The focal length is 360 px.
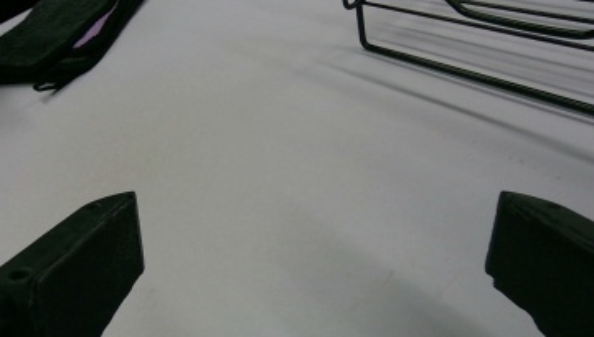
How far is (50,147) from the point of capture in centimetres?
25.9

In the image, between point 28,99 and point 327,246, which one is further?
point 28,99

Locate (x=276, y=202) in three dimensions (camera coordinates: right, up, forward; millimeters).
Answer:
(-11, -17, 181)

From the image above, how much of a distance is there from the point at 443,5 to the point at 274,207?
0.198 meters

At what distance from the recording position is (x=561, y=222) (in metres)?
0.073

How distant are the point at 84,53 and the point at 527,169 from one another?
14.35 inches

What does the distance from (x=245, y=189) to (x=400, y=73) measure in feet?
0.394

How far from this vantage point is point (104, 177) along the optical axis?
0.729 ft

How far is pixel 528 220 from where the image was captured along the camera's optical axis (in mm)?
78

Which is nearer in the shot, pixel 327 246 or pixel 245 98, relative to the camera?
pixel 327 246

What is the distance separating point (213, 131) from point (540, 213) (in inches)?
7.38

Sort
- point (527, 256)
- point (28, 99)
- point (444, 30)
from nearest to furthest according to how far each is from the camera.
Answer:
point (527, 256), point (444, 30), point (28, 99)

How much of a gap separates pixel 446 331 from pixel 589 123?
0.123 metres

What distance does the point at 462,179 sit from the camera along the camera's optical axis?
16.7 cm

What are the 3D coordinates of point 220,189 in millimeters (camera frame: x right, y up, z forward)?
(-42, -11, 195)

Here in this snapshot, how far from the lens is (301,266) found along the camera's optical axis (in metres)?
0.155

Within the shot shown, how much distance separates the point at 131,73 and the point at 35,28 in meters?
0.171

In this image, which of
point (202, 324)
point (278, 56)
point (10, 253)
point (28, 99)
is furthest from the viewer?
point (28, 99)

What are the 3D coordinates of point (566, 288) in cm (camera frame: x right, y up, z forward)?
(5.2, -2.3, 7.1)

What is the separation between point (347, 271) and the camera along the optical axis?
5.88 inches

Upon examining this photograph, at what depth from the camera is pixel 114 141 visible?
245 mm

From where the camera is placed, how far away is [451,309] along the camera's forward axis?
13.2 cm

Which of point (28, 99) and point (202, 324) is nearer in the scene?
point (202, 324)
